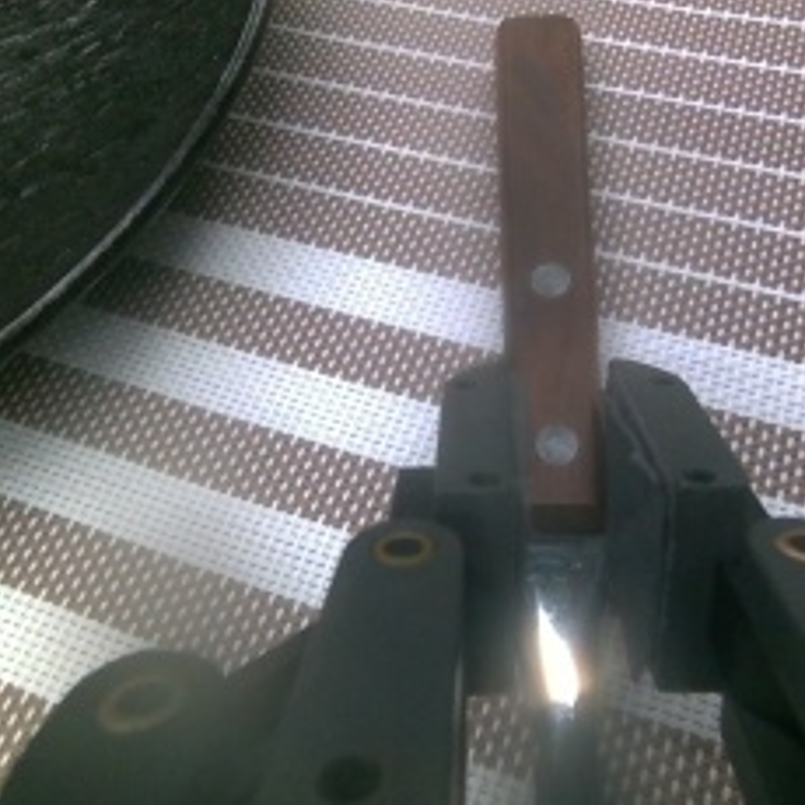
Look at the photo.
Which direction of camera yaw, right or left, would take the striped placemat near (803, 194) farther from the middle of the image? left
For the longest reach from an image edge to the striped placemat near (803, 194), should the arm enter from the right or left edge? left
